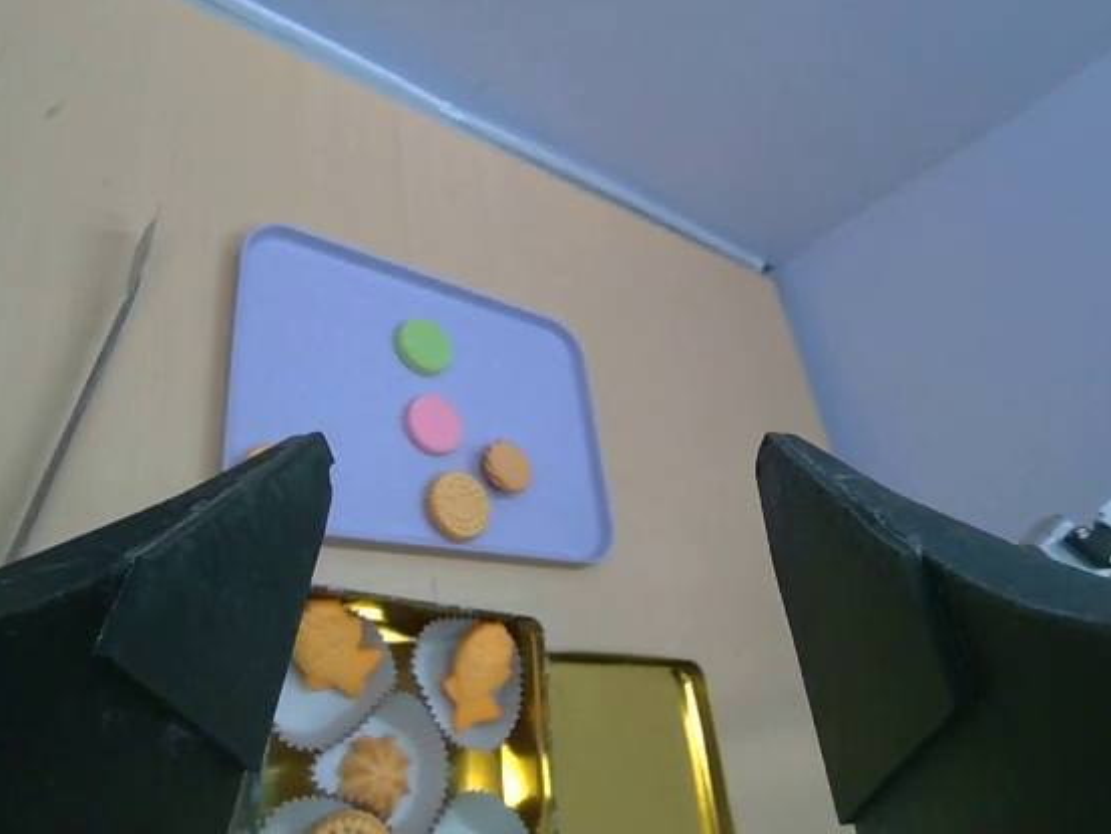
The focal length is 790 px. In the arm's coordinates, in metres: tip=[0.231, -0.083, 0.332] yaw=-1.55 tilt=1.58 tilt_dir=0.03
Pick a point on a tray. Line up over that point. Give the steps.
Tray: at (316, 366)
Going straight down, the gripper lands at: (72, 761)
Gap right in the image ≈ 0.057 m
Gap up in the image ≈ 0.250 m
Image right, in the arm's axes = (cos(yaw), sin(yaw)) = (cos(-1.55), sin(-1.55)) = (0.021, -1.000)
Image up, in the arm's axes = (-sin(yaw), cos(yaw)) = (1.000, 0.021)
Move = gap right · image right + gap up · image up = 0.057 · (0.021, -1.000) + 0.250 · (1.000, 0.021) = (0.251, -0.052) m
Goal = tip + move = (0.231, -0.083) + (0.251, -0.052) = (0.482, -0.135) m
Length of the move = √(0.251² + (-0.052)²) = 0.256 m
Lined up before moving (within 0.02 m)? 0.256 ≥ 0.02, so no
